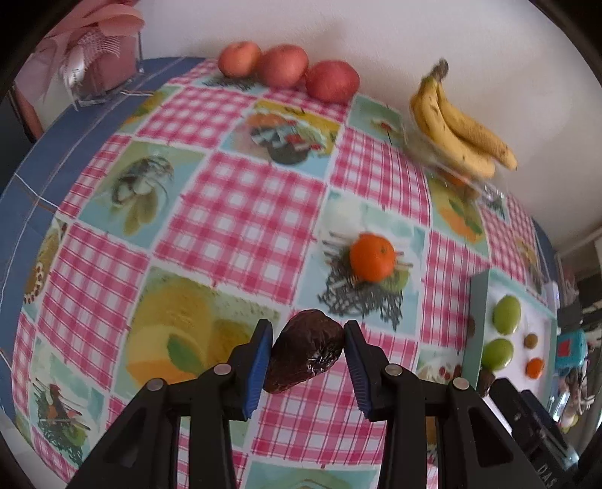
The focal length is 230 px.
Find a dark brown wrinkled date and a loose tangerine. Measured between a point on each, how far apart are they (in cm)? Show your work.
Dark brown wrinkled date: at (304, 351), depth ≈ 10.0 cm
Loose tangerine: at (372, 258), depth ≈ 17.2 cm
Gap in the image plane ≈ 6.8 cm
Depth gap = 17.2 − 10.0 = 7.2 cm
Straight-line distance = √(gap in the image plane² + depth gap²) = √(6.8² + 7.2²) = 9.9 cm
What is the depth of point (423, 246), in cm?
22.2
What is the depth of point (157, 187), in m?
0.180
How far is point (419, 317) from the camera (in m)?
0.197
